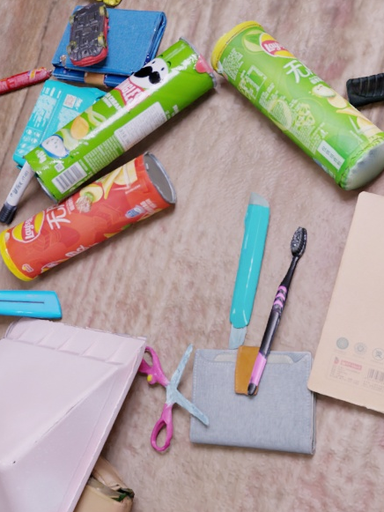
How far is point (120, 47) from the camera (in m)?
1.00
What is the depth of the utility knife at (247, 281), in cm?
88.9
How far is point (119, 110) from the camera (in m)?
0.91
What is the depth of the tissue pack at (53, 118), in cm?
102.4
